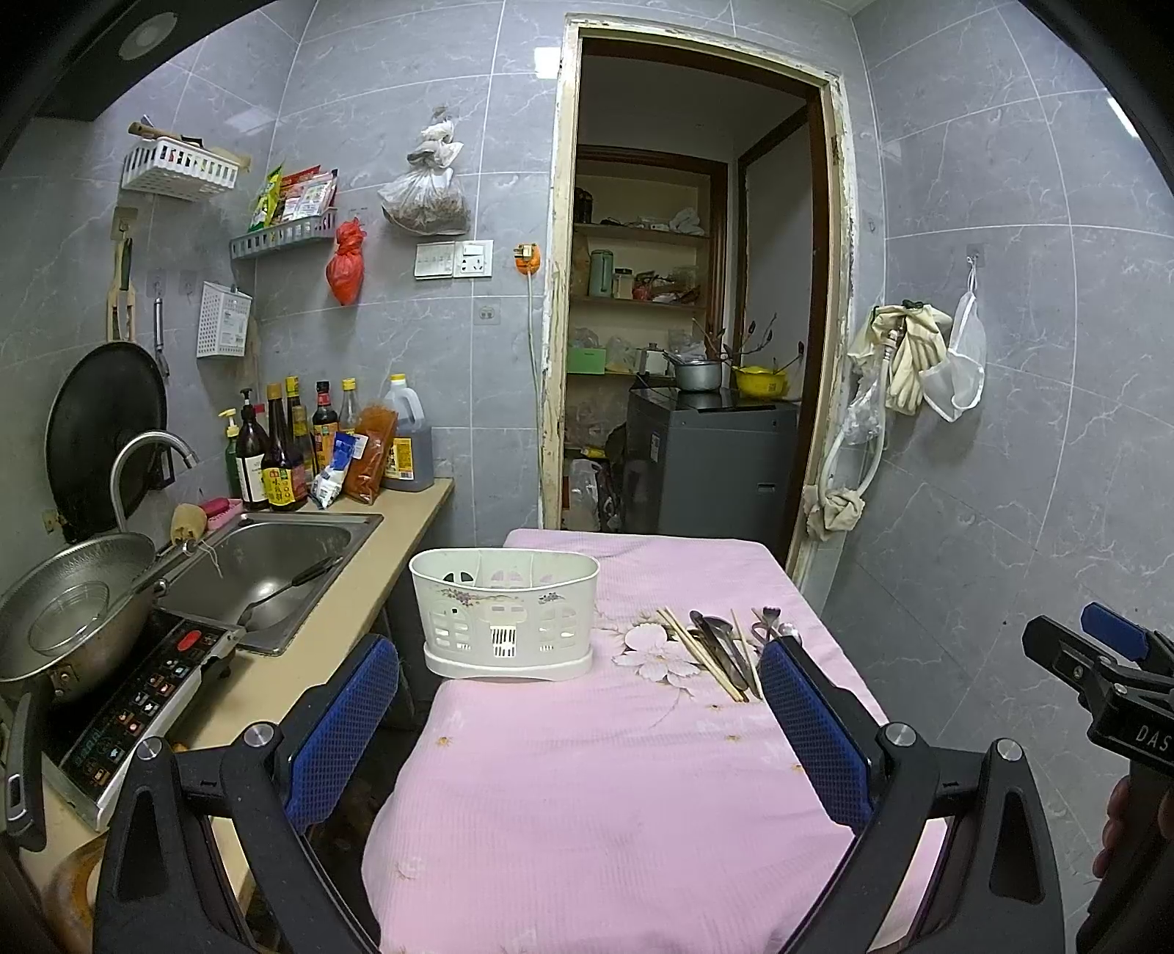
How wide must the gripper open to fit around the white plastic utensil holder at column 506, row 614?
about 17.7 centimeters
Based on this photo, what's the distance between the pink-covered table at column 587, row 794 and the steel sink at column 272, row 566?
about 77.4 centimeters
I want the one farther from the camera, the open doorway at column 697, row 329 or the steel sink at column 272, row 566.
the open doorway
